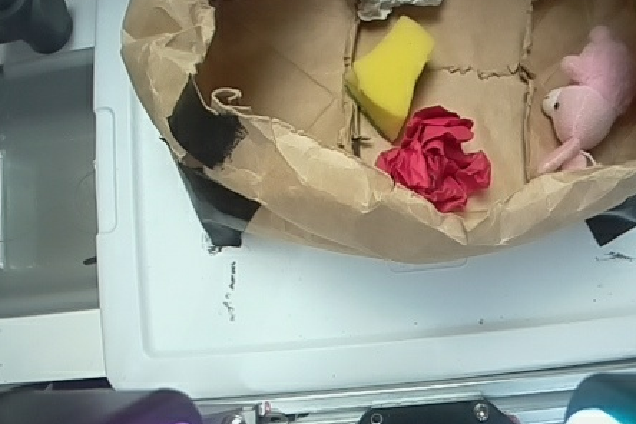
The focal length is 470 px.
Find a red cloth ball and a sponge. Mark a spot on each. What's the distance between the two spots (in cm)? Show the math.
Red cloth ball: at (437, 158), depth: about 24.5 cm
Sponge: at (391, 73), depth: about 26.4 cm
Difference across the image: about 5.6 cm
Depth difference = 26.4 - 24.5 = 1.9 cm
Straight-line distance = sqrt(difference across the image^2 + depth difference^2) = sqrt(5.6^2 + 1.9^2) = 5.9 cm
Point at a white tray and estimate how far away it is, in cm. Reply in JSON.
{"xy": [424, 310], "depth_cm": 28.9}
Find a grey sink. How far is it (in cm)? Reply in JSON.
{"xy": [16, 208], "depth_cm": 31.5}
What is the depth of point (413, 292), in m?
0.290
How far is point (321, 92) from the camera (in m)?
0.295
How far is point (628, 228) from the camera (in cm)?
28.5
